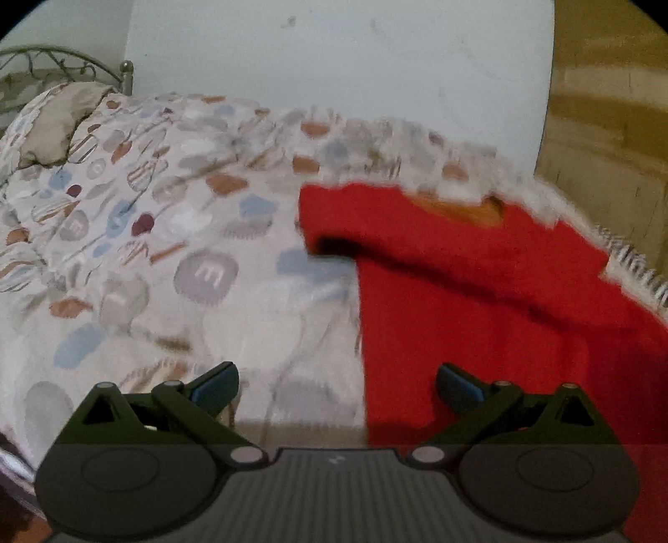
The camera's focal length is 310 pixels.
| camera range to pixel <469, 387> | 111 mm |
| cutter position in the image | Not found |
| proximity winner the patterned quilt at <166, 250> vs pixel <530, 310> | Pixel <530, 310> |
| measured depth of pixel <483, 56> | 1104 mm |
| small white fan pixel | Not found |
